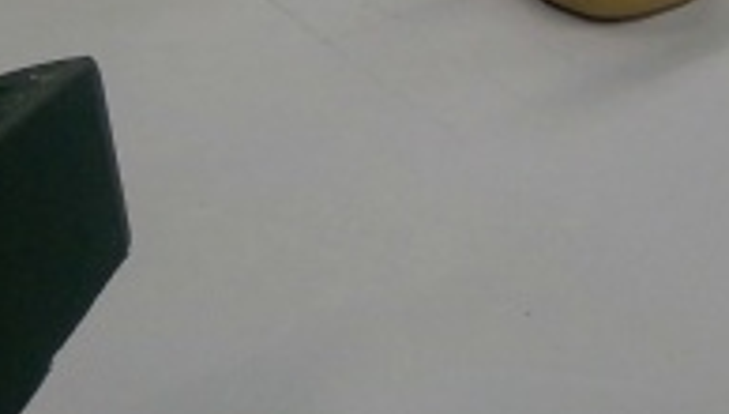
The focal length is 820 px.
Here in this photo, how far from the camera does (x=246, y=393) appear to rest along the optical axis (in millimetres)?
175

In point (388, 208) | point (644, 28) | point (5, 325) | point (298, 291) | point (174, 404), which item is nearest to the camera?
point (5, 325)

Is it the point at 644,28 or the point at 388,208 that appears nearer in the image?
the point at 388,208

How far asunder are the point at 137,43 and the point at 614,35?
16.9 centimetres

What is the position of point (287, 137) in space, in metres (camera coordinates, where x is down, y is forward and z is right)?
(-0.021, 0.245, -0.022)

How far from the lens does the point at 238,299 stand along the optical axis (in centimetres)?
19.6

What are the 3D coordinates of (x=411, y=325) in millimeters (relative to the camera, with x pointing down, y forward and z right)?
(26, 186, 11)

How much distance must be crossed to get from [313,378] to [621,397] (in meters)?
0.064

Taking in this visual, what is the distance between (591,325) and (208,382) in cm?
8.3

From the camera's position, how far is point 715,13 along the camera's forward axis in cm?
29.5

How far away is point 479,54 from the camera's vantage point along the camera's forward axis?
279 mm

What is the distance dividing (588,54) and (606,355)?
13.5 centimetres

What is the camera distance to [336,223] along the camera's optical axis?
0.700 ft

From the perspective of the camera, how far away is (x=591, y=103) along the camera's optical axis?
9.86 inches

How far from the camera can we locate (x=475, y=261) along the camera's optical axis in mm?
200

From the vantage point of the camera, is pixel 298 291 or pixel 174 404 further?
pixel 298 291

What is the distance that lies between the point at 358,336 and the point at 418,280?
0.022 metres

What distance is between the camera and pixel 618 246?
0.201 meters

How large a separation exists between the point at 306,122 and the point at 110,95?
2.52 inches

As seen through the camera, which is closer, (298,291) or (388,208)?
(298,291)

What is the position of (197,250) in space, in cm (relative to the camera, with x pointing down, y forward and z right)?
(1.0, 20.9, -4.0)

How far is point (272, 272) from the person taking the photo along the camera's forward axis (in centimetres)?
20.1

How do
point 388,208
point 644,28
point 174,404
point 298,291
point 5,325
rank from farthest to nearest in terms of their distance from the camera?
point 644,28, point 388,208, point 298,291, point 174,404, point 5,325
